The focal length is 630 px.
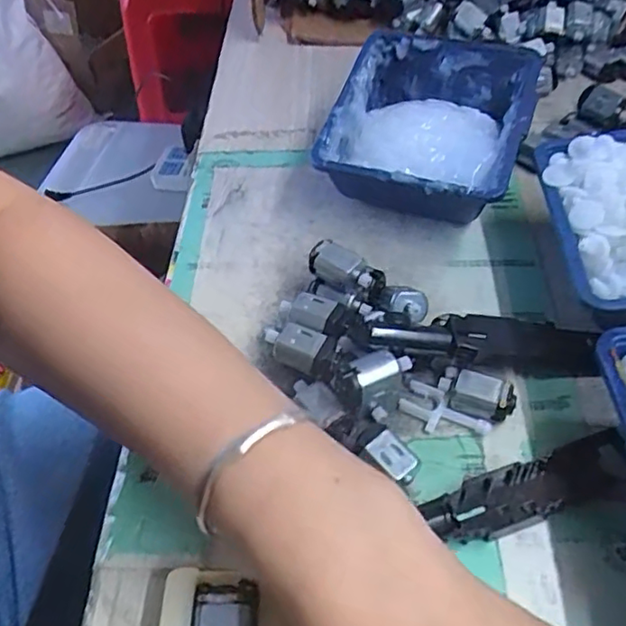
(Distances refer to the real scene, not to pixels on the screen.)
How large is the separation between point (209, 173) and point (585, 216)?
23.7 centimetres

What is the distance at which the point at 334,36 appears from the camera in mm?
529

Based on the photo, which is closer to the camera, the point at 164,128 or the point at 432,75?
the point at 432,75

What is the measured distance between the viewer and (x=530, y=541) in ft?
0.82

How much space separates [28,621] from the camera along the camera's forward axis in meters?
0.35

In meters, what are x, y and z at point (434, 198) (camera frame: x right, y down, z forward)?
(0.067, -0.063, 0.346)

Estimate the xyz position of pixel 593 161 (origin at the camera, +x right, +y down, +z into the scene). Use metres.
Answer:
(0.142, -0.077, 0.318)

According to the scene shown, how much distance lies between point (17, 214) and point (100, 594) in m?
0.15

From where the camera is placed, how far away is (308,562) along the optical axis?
0.17 meters

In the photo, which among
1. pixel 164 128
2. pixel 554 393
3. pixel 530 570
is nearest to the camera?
pixel 530 570

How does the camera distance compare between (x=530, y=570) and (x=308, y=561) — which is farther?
(x=530, y=570)

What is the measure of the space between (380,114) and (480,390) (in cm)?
19.6

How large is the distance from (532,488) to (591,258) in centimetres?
11.2

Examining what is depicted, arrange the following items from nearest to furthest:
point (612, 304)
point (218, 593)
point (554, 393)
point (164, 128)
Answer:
point (218, 593) < point (612, 304) < point (554, 393) < point (164, 128)

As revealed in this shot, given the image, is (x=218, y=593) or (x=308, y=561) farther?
(x=218, y=593)

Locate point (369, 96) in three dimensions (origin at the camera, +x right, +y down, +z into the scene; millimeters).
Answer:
(36, -137, 398)

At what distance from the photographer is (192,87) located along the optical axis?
1098mm

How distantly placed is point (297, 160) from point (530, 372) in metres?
0.21

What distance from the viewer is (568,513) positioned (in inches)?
10.01

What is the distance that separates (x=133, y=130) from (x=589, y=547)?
3.520 feet

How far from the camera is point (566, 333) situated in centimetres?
30.5

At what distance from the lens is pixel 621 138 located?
33.5cm

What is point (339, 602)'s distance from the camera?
0.557 ft
